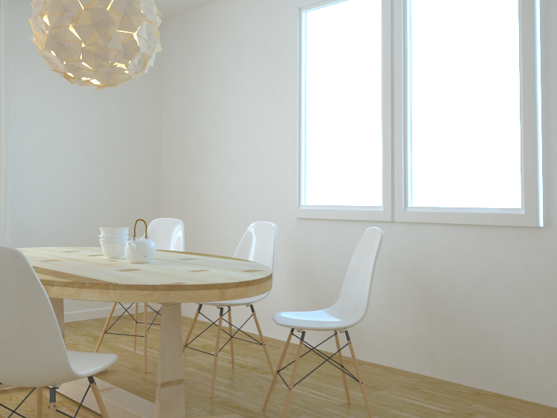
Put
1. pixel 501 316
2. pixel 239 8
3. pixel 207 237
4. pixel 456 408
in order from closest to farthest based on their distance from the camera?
pixel 456 408 < pixel 501 316 < pixel 239 8 < pixel 207 237

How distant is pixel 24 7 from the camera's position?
17.5 feet

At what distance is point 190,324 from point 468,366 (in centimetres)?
255

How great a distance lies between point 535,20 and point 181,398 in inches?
99.8

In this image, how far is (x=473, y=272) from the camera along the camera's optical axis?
3.65 metres

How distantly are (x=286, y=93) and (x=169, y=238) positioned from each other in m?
1.36

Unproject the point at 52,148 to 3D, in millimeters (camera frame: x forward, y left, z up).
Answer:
(5525, 1870, 506)

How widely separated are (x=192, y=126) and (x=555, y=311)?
11.5 ft

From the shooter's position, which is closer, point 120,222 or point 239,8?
point 239,8

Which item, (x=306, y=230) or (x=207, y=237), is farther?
(x=207, y=237)

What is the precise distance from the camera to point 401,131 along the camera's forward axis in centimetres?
396

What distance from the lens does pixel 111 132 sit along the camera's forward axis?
586 centimetres

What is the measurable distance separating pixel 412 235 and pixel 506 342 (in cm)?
83

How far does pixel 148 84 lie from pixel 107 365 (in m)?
4.17

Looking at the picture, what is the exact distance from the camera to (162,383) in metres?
2.86

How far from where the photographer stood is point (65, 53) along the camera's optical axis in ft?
10.2

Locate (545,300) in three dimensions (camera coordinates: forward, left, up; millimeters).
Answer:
(3336, -1360, -468)

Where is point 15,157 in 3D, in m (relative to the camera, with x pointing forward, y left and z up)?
(5.34, 2.09, 0.42)

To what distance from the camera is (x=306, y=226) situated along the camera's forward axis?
4685 millimetres

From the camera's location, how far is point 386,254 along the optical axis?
4130 millimetres

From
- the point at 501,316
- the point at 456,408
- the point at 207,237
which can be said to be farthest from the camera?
the point at 207,237

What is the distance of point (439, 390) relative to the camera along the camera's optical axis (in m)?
3.62

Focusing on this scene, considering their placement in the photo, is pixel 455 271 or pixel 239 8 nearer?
pixel 455 271
